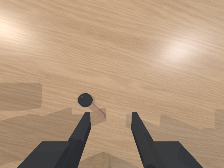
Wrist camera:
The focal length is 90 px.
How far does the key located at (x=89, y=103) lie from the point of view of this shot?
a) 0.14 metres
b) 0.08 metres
a
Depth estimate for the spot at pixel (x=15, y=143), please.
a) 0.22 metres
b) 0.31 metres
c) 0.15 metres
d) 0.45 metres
c
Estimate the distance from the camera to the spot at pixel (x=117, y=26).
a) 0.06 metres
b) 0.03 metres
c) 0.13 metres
c
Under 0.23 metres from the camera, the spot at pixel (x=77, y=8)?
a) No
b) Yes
b
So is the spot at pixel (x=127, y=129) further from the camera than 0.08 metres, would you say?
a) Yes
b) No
a
